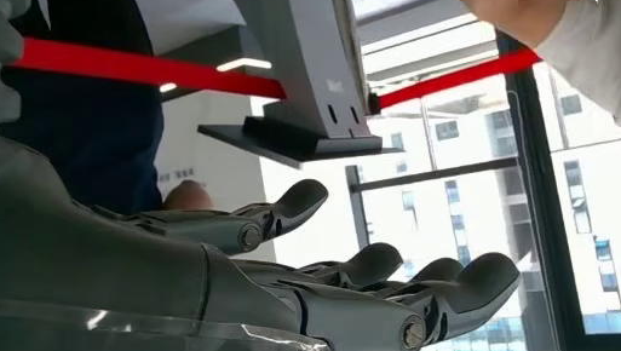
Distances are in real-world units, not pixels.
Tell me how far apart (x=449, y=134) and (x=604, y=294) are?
138.4 centimetres

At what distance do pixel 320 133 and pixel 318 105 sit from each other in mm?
63

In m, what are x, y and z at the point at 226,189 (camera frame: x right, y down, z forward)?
(-0.471, 0.077, 3.107)

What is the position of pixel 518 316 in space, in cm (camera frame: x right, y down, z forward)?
(135.0, 91.4, 328.8)

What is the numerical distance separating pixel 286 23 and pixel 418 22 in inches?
84.17

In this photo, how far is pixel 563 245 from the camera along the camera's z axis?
119.00 inches

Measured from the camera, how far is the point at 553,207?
3037 mm

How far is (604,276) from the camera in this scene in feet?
9.58

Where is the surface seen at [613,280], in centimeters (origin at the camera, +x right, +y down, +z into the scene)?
(177.1, 61.8, 289.3)

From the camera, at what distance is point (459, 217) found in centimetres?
349.3

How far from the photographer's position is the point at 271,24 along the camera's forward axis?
3.913 ft

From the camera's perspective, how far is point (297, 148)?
1.09 metres

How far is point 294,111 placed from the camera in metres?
1.17

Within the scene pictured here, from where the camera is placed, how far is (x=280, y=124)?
3.888ft

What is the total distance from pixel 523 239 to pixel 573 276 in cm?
37.3

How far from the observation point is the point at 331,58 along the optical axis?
123.7 cm

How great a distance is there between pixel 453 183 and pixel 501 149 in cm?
40.8
